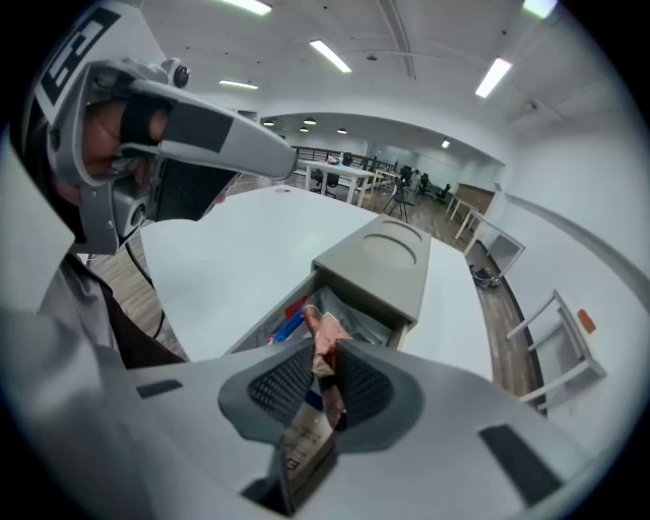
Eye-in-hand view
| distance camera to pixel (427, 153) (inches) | 172 |
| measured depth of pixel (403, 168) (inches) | 190 |
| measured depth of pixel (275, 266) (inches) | 10 |
